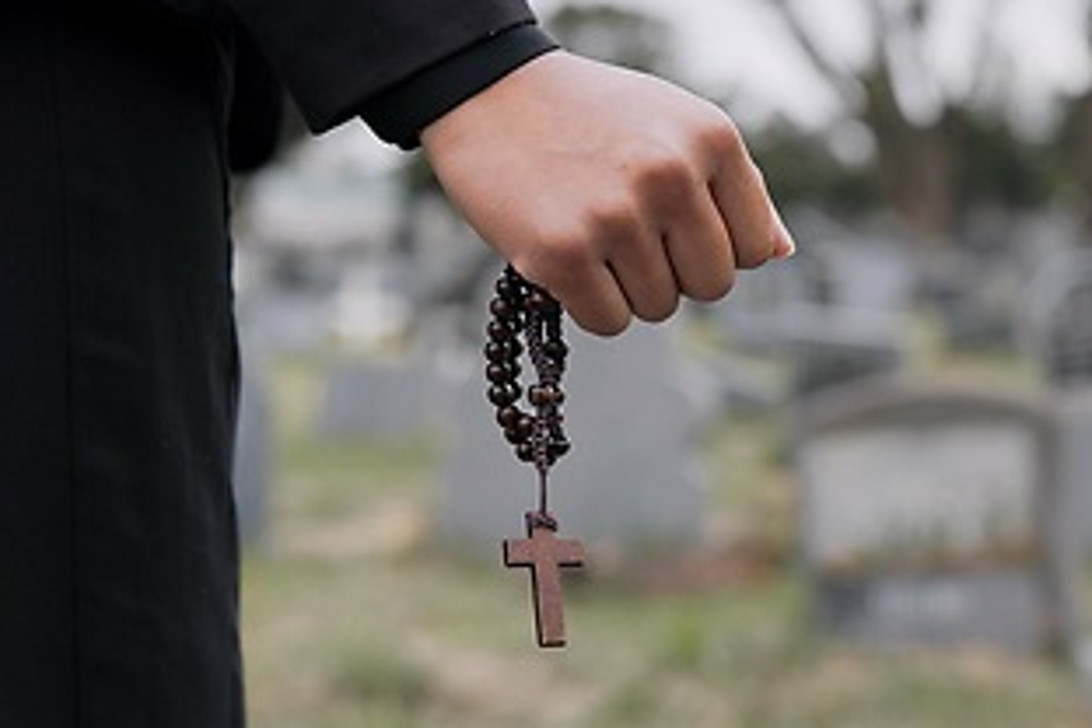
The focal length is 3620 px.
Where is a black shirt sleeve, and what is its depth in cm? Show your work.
Location: (449, 82)
Edges: (372, 127), (544, 33)
Apparent size = √((544 − 372)² + (127 − 33)²) = 196 px
Physical size ≈ 5.9 cm
Depth = focal length × physical size / apparent size = 3620 × 5.9 / 196 = 109.0 cm
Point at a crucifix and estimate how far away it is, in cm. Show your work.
Location: (533, 435)
Edges: (509, 267), (551, 645)
Apparent size = √((551 − 509)² + (645 − 267)²) = 380 px
Physical size ≈ 12.1 cm
Depth = focal length × physical size / apparent size = 3620 × 12.1 / 380 = 115.3 cm
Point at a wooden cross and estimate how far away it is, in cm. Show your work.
Location: (544, 575)
Edges: (537, 512), (554, 645)
Apparent size = √((554 − 537)² + (645 − 512)²) = 134 px
Physical size ≈ 4.2 cm
Depth = focal length × physical size / apparent size = 3620 × 4.2 / 134 = 113.5 cm
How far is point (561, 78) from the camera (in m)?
1.087
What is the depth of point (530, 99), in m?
1.084
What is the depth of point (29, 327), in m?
1.100
